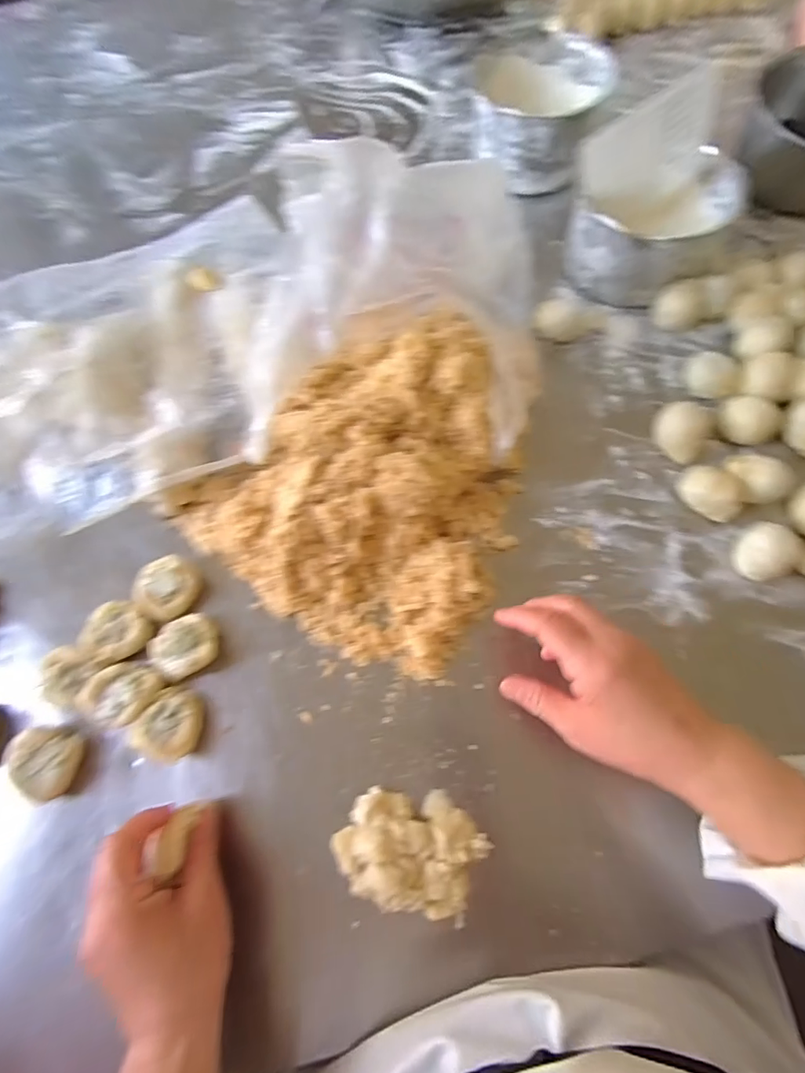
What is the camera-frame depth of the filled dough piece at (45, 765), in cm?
37.6
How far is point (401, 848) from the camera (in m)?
0.327
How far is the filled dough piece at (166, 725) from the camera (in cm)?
38.2
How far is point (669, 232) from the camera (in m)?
0.456
